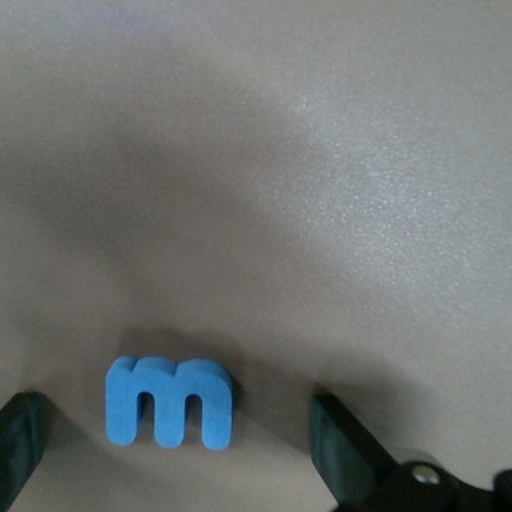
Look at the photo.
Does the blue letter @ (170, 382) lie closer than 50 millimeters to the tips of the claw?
yes
